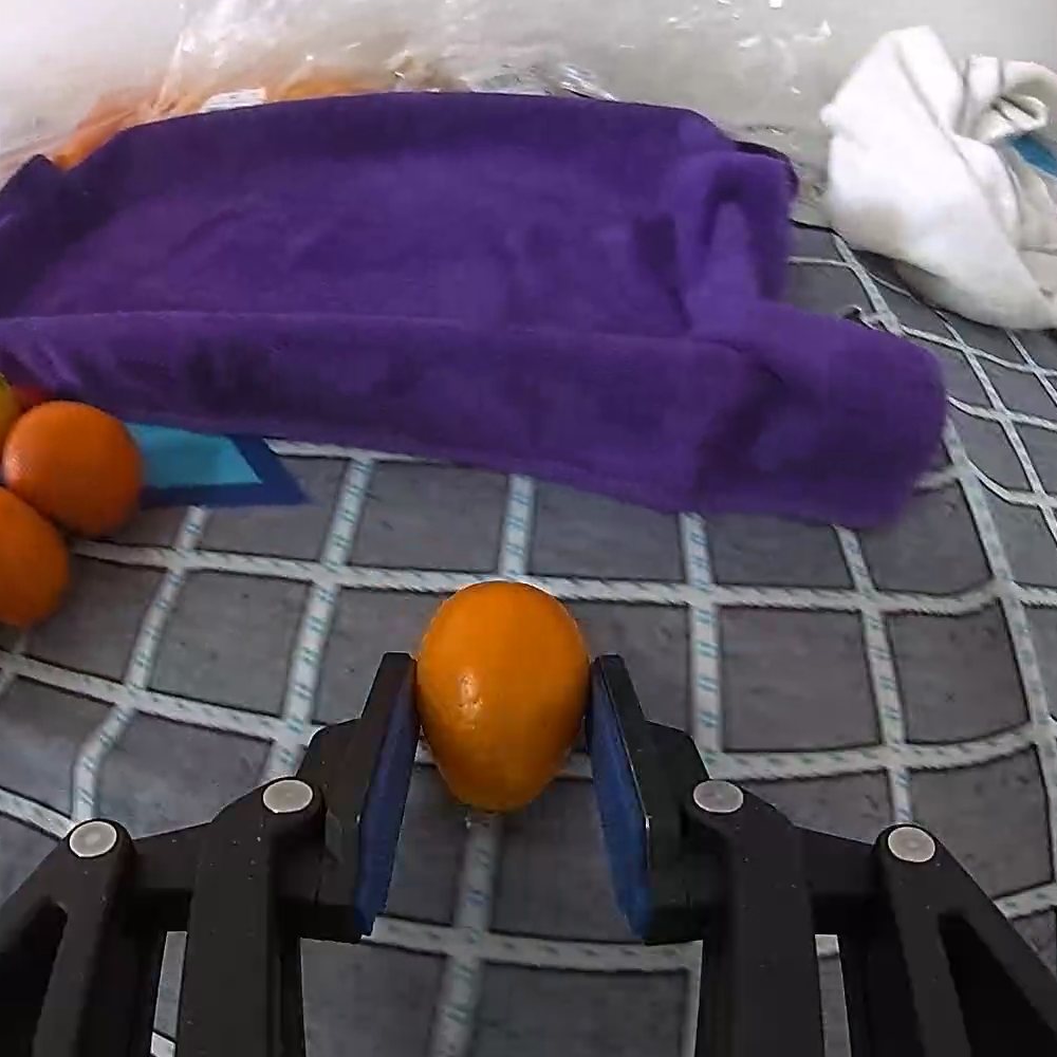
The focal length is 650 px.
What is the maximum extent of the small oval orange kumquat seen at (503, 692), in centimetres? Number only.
4.1

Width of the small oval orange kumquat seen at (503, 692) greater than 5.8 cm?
No.

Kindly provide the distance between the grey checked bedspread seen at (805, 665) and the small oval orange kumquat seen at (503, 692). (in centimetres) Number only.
7.2

